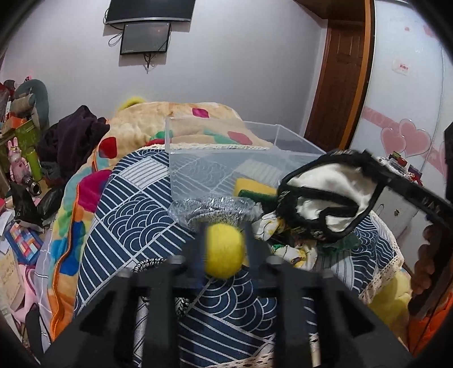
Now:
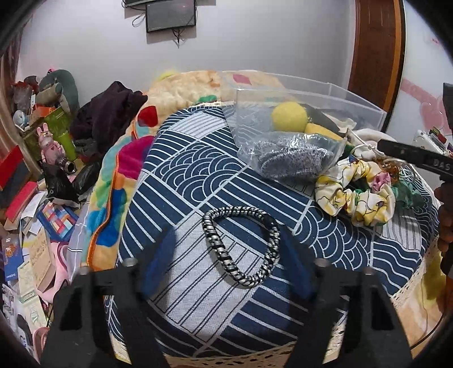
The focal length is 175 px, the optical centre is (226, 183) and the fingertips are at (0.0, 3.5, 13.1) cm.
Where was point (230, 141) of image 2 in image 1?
[168, 192]
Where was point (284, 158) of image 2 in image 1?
[205, 217]
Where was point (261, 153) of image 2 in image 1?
[188, 210]
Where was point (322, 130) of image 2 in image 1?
[252, 184]
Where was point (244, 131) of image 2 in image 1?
[178, 187]
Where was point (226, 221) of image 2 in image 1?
[155, 269]
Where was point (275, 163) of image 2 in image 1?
[198, 221]
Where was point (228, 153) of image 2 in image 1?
[163, 206]
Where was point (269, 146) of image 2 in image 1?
[195, 205]
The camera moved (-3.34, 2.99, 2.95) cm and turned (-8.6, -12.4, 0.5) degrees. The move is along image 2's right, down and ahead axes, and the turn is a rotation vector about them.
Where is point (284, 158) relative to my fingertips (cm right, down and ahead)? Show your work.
Match in image 1: (205, 217)
Lens distortion: too large to triangulate
Depth ~ 14.2 cm
Right of the camera ~ 4.9 cm
Down from the camera ~ -2.1 cm
Offset = (right, down, depth) - fingertips = (4.9, -2.1, 14.2) - (0.0, 3.5, 13.1) = (4.9, -5.6, 1.1) cm
Between the fingers? no
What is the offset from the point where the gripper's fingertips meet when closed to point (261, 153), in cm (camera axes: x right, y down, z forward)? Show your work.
Match in image 1: (188, 210)
Lens distortion: too large to triangulate
Depth ~ 15.4 cm
Right of the camera = (x - centre x) * depth / focal length = (261 - 226) * 15.4 / 175 = 3.1 cm
Down from the camera = (y - centre y) * depth / focal length = (153 - 183) * 15.4 / 175 = -2.6 cm
Offset = (right, down, depth) - fingertips = (3.1, -2.6, 15.4) - (0.0, 3.5, 13.1) = (3.1, -6.1, 2.3) cm
Between the fingers? no
